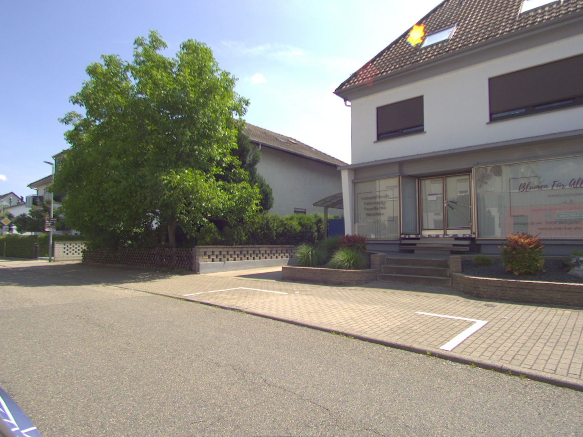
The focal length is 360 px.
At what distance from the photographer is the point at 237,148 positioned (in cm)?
1519

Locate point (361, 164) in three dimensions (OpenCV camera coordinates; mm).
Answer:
(2641, -1976, 13735)

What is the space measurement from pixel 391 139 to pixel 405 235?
3873 millimetres

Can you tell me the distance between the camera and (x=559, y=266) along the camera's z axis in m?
7.75

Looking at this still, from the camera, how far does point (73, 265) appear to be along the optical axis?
20.7m

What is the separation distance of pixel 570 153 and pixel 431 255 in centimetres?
453

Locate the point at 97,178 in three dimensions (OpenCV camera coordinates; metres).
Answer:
(-7.52, -1.49, 14.03)

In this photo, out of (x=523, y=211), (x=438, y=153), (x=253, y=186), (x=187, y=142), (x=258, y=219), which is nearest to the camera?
(x=523, y=211)

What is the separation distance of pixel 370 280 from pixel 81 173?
13260 millimetres

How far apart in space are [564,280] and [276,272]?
9.14 metres

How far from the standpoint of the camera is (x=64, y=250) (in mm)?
24564

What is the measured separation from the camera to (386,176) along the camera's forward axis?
13.4 m

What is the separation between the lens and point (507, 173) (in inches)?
440

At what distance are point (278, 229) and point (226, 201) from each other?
123 inches

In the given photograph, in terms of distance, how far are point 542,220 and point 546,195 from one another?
0.71m

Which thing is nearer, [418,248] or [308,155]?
[418,248]

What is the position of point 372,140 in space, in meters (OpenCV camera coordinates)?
(3.31, -3.08, 14.84)

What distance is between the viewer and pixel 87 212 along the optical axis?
51.9 ft

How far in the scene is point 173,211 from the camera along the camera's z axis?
45.6 feet

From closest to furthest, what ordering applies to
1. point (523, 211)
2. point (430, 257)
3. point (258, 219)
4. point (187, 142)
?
1. point (430, 257)
2. point (523, 211)
3. point (187, 142)
4. point (258, 219)

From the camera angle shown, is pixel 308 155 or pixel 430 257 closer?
pixel 430 257

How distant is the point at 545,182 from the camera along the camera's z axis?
10525 mm

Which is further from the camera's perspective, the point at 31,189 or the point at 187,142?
the point at 31,189
